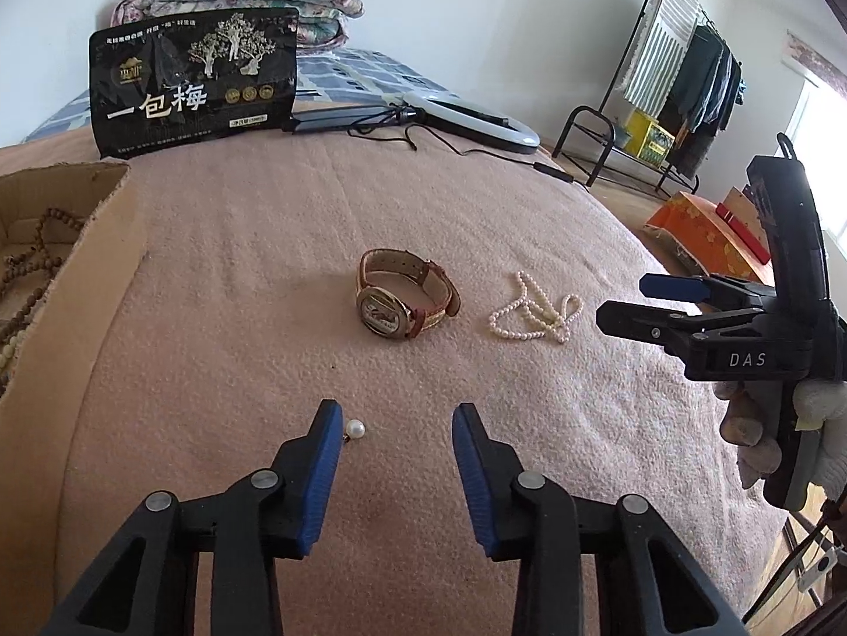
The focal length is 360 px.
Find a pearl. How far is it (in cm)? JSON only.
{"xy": [355, 430], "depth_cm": 15.2}
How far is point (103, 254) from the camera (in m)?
0.131
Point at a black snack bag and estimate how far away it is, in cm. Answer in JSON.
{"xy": [190, 77], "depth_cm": 26.5}
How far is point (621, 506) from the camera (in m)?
0.063
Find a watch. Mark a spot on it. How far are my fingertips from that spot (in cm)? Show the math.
Where the fingertips would meet: pixel (393, 413), depth ≈ 13.1 cm
Watch: pixel (385, 314), depth ≈ 19.3 cm
Forward = object depth - fingertip depth = 19.3 - 13.1 = 6.2 cm
Right of the fingertips ≈ -0.5 cm
Down from the fingertips ≈ -3.8 cm
Total distance = √(forward² + right² + down²) = √(6.2² + (-0.5)² + (-3.8)²) = 7.3 cm
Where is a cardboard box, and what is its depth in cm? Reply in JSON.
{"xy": [116, 240], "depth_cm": 14.4}
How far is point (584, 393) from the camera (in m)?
0.204
